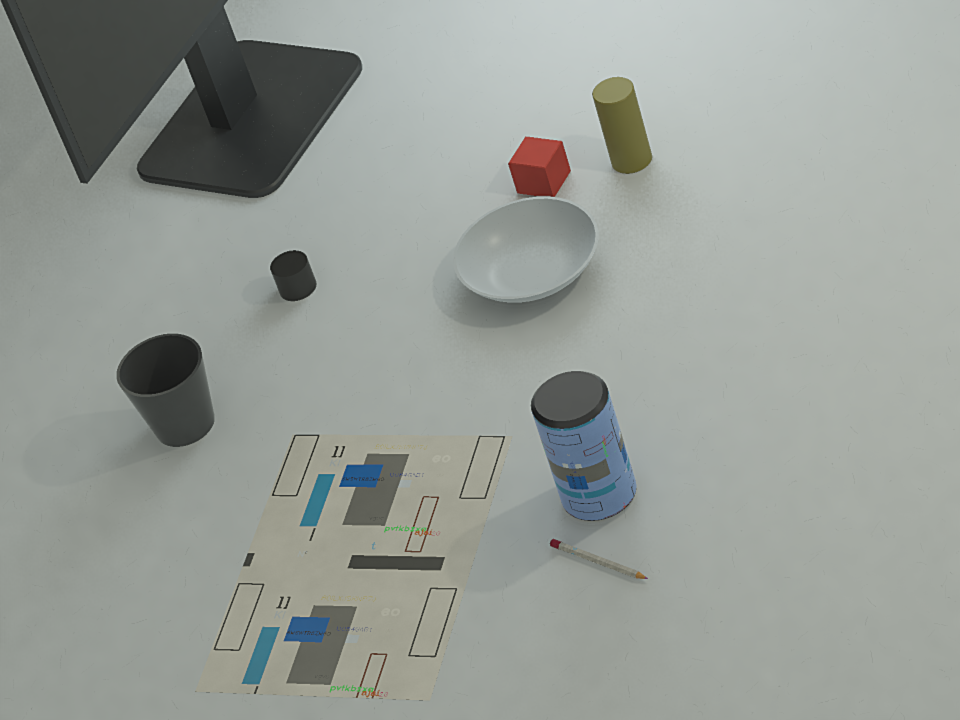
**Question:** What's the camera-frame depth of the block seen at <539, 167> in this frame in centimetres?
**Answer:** The scene depth at the block seen at <539, 167> is 286 cm.

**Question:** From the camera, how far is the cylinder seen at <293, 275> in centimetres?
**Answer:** In this image, the depth of the cylinder seen at <293, 275> is roughly 285 cm.

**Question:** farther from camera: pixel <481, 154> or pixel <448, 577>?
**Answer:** Ranking pixel <481, 154> and pixel <448, 577> by depth, the farther comes out as pixel <481, 154>.

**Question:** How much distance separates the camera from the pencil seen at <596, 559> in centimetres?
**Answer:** The distance from the camera to the pencil seen at <596, 559> is 253 cm.

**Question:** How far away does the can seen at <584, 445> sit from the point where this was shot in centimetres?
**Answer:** The distance between the lens and the can seen at <584, 445> is 250 cm.

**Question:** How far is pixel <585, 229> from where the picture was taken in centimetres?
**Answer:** The z-distance from the camera to pixel <585, 229> is 281 cm.

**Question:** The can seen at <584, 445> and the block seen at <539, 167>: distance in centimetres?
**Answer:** Taking depth into account, the can seen at <584, 445> and the block seen at <539, 167> are 44 cm apart.

